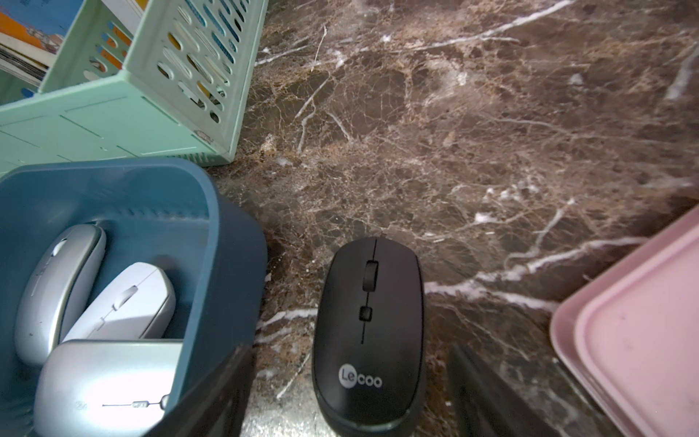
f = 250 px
1. Measure the sideways offset of the silver mouse at (56, 292) from the jaws. Use cm.
23.0 centimeters to the left
2. left shift needed to align gripper with the black mouse at (370, 323)? Reply YES or NO.
NO
3. In the direction the gripper is pointing, how far off is the silver mouse at (56, 292) (cm)?
8.4 centimeters
4. Do we move right or left to line up with the white mouse at (129, 313)?
Left
5. Ignoring left-right and up-down, how far ahead of the fingers along the tool axis is the white mouse at (129, 313) (cm)?
5.9 centimeters
